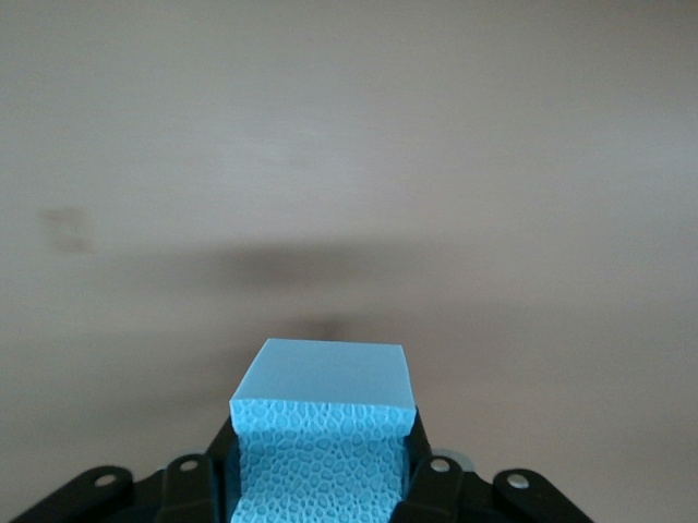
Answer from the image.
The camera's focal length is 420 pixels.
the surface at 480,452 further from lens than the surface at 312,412 yes
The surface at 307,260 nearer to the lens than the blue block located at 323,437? no
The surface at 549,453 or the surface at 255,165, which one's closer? the surface at 255,165
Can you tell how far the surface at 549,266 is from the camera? roughly 31.4 cm
